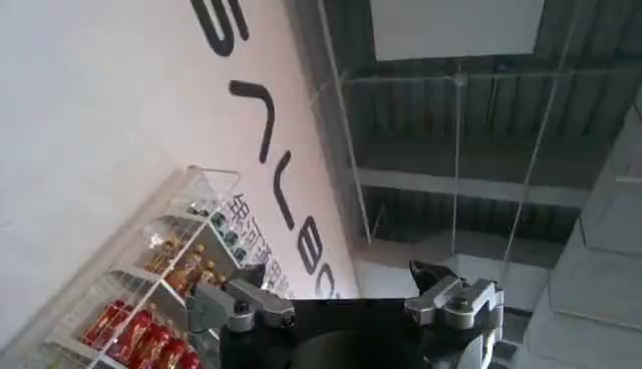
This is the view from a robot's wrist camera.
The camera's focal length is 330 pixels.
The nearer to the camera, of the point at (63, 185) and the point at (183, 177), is the point at (63, 185).
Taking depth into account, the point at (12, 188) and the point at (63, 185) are 12.4 cm apart.
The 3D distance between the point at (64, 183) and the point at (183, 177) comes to 46.6 cm.
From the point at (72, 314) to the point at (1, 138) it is 55.1 cm.
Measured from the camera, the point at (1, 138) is 86.1 cm away.
